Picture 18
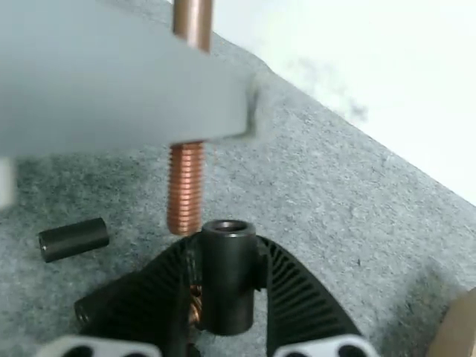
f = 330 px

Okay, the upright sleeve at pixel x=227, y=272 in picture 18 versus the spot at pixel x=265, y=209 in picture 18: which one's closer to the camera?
the upright sleeve at pixel x=227, y=272 in picture 18

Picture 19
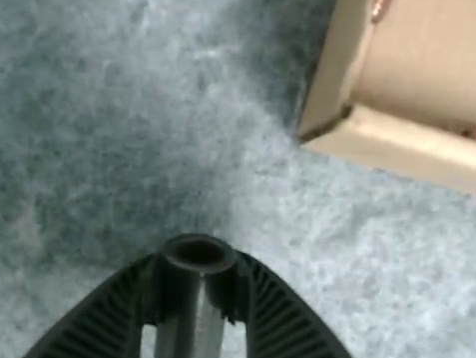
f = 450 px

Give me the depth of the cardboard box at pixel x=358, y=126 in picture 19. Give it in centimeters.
8.1 cm

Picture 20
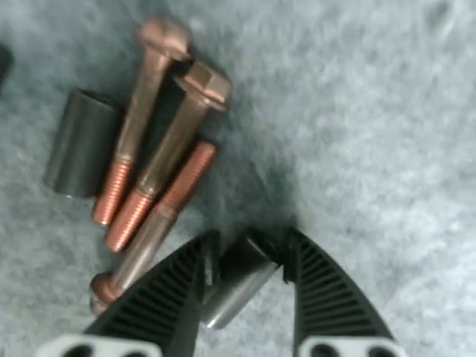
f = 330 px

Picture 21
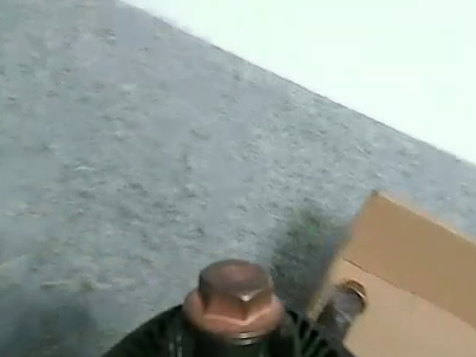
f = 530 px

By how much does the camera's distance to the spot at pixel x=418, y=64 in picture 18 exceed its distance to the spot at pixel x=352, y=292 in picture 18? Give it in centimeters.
13.6 cm

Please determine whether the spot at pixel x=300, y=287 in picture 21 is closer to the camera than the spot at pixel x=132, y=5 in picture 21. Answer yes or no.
yes

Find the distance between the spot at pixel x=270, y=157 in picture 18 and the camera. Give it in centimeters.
32.3 cm

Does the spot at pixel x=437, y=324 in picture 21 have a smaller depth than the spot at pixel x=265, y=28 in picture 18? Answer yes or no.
yes

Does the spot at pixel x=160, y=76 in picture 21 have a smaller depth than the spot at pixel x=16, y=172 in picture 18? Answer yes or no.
no

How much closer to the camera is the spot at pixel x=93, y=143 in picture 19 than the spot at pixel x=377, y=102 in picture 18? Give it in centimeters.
28.4 cm

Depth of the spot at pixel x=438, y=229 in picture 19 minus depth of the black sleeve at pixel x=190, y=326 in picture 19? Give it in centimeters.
2.7 cm

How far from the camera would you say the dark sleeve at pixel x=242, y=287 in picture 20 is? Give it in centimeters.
11.0 cm

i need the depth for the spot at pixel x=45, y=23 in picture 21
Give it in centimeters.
39.5 cm

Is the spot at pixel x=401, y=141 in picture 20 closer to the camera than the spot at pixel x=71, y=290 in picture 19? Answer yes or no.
yes

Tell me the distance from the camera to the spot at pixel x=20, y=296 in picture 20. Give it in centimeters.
13.4 cm

